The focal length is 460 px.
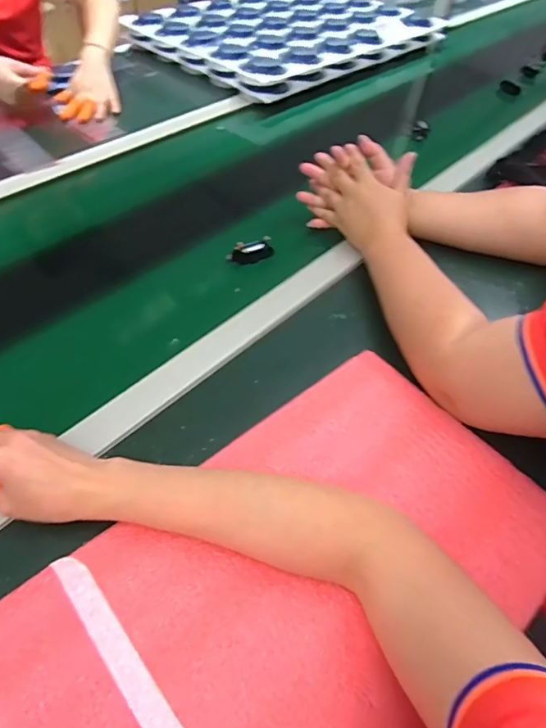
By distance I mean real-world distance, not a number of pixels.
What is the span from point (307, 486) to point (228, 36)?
1074 millimetres

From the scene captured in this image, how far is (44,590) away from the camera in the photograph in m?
0.331

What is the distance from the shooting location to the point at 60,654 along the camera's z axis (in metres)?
0.308

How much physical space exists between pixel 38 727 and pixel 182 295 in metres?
0.831

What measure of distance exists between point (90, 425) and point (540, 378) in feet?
1.306

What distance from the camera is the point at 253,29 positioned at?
1.078 metres

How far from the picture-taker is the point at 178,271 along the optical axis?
1.002 metres

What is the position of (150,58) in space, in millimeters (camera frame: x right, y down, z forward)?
(-278, -692, 1047)

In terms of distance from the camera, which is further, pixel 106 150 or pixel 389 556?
pixel 106 150

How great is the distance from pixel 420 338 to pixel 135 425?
303mm

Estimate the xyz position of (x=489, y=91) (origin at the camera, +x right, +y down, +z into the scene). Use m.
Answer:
(0.515, -0.652, 1.122)

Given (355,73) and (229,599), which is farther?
(355,73)

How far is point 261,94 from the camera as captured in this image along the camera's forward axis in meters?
0.928

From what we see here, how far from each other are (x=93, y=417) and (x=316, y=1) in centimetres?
135.2

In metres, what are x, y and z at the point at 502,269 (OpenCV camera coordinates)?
(0.312, -0.128, 0.638)

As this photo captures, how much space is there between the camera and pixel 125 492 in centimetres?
34.3

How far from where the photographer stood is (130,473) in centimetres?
36.3

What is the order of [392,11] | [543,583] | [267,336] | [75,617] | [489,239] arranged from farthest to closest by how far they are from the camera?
[392,11]
[489,239]
[267,336]
[543,583]
[75,617]

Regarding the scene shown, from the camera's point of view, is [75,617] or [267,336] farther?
[267,336]

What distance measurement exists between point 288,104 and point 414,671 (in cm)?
100.2

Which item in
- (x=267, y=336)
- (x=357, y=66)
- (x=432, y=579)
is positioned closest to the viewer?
(x=432, y=579)

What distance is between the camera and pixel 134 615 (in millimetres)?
329

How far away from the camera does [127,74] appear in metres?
1.036
